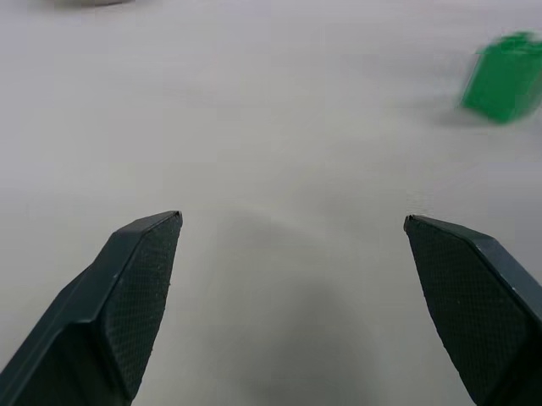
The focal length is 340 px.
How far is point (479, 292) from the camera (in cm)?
6.7
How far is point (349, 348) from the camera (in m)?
0.094
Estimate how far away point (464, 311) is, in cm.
7.0
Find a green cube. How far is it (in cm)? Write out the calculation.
Position in the image: (503, 90)
Edges: (494, 120), (527, 33)
Apparent span = sqrt((527 - 494)^2 + (120 - 33)^2) = 93 px
Actual span ≈ 5.3 cm
Depth = focal length * actual span / apparent span = 340 * 5.3 / 93 = 19.4 cm
